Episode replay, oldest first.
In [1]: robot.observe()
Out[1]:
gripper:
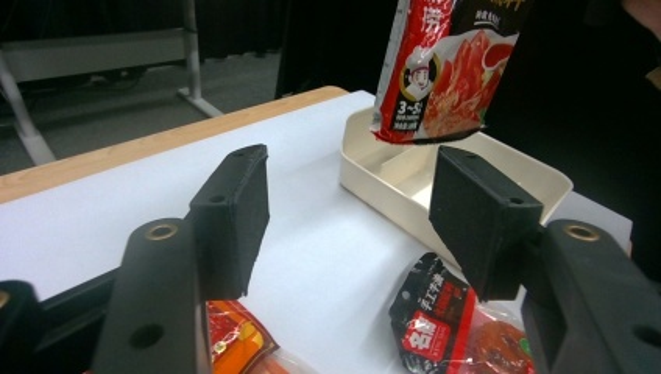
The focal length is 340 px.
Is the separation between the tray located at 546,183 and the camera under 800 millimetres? yes
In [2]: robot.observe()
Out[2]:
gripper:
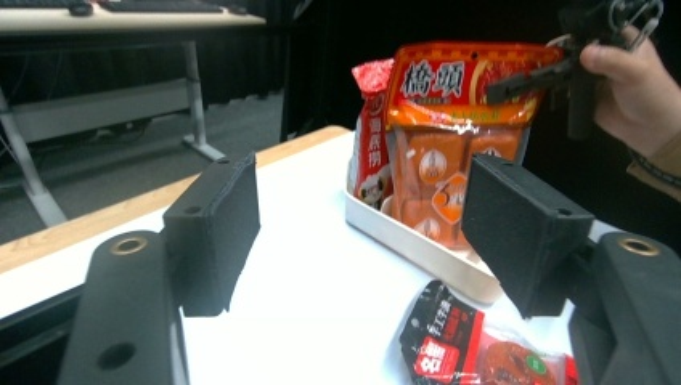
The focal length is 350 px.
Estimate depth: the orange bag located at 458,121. 380 millimetres
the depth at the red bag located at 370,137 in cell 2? 401 millimetres
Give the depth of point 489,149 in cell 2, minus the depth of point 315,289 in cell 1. 83 millimetres
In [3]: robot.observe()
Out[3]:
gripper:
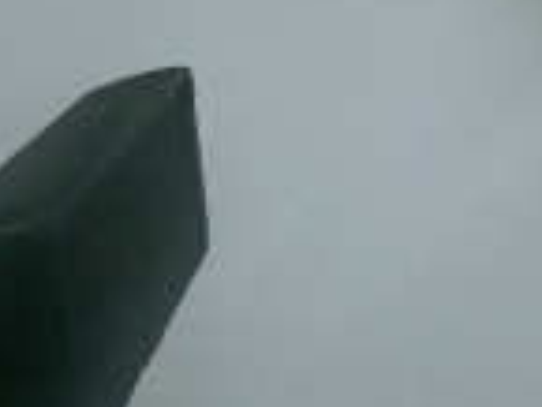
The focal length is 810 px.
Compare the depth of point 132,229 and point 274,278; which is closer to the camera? point 132,229
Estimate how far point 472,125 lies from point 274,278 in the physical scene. 90 millimetres
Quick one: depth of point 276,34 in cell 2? 1364 millimetres
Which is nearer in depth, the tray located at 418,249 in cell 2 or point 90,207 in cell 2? the tray located at 418,249 in cell 2
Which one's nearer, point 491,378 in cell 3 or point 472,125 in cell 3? point 491,378 in cell 3
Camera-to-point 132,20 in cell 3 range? 317 millimetres
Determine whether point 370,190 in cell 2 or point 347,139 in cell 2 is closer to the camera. point 370,190 in cell 2
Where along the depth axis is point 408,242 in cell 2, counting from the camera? 401 millimetres
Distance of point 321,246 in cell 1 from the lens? 354 millimetres
